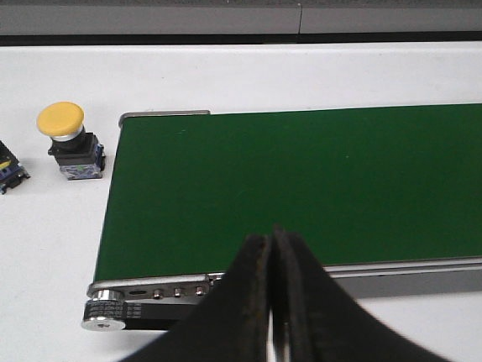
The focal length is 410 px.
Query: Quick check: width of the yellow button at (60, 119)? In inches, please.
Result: Approximately 1.5in
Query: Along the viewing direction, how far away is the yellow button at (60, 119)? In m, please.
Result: Approximately 0.356m
